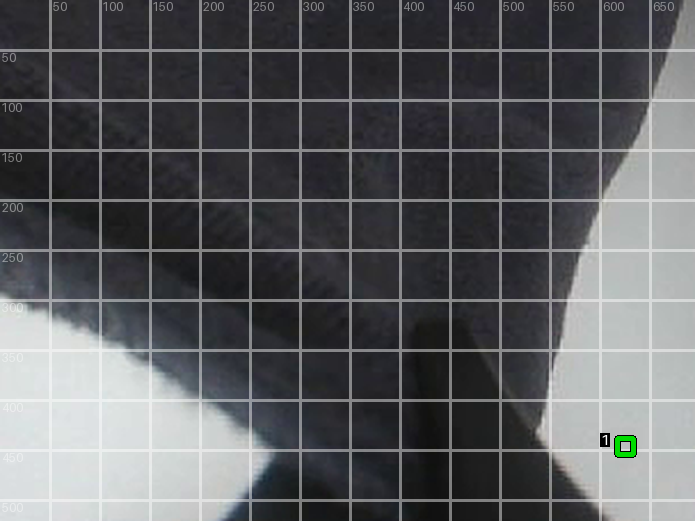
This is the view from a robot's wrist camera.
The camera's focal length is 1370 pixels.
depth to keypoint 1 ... 37.9 cm.
